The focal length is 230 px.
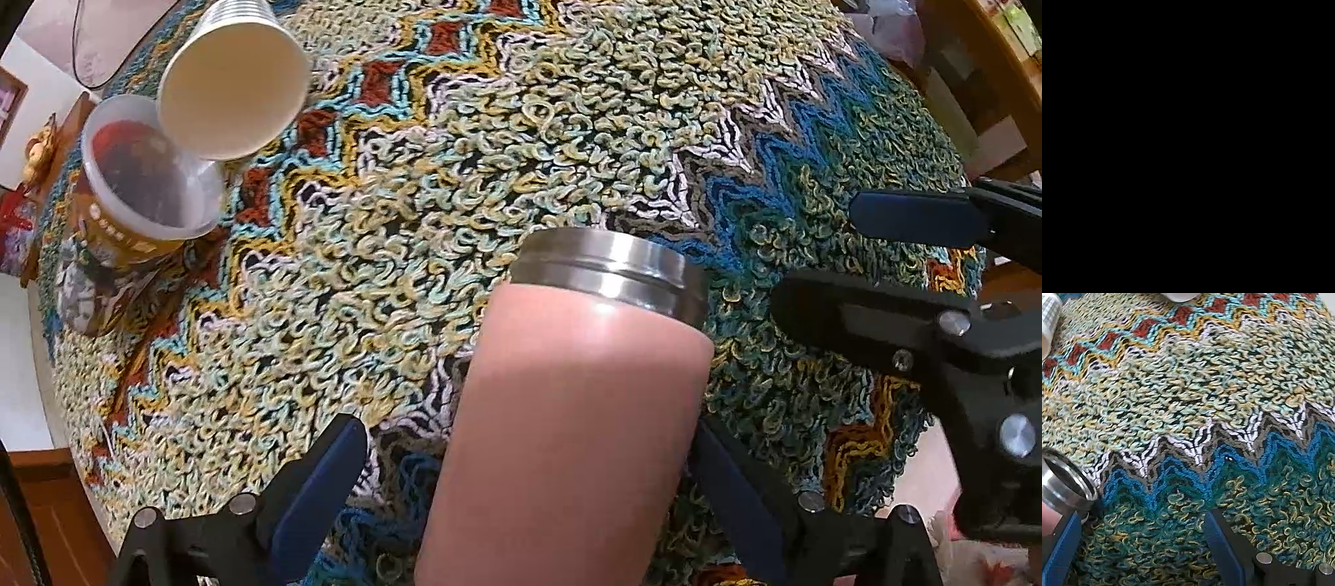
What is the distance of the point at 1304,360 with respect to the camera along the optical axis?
0.557 feet

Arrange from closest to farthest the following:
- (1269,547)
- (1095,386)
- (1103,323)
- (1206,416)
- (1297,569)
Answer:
(1297,569), (1269,547), (1206,416), (1095,386), (1103,323)

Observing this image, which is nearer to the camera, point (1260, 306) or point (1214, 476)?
point (1214, 476)

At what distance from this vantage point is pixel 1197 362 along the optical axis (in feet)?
0.598

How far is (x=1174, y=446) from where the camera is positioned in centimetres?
16.5

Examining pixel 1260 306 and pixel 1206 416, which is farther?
pixel 1260 306

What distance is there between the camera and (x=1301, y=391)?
16.2 cm

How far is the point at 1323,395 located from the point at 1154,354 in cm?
14.9

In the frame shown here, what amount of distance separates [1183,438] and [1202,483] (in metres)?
0.035

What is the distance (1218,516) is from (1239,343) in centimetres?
14.5

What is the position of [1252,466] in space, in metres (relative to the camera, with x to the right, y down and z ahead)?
(0.045, 0.018, 0.154)

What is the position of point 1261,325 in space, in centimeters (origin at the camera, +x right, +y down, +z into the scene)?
(7.3, -10.6, 18.7)

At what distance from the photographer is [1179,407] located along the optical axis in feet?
0.562

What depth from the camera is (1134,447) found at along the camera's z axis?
16.6cm

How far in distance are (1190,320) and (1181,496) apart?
0.530 ft

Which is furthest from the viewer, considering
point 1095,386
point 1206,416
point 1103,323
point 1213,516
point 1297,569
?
point 1103,323

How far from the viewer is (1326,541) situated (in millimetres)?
129

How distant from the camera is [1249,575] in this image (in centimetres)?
6.9

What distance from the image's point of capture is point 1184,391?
0.583ft

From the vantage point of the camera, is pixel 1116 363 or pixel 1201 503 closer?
pixel 1201 503

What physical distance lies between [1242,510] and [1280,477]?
1.40 inches

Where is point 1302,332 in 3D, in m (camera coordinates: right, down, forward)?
(0.112, -0.100, 0.177)

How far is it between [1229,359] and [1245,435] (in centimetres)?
6.6
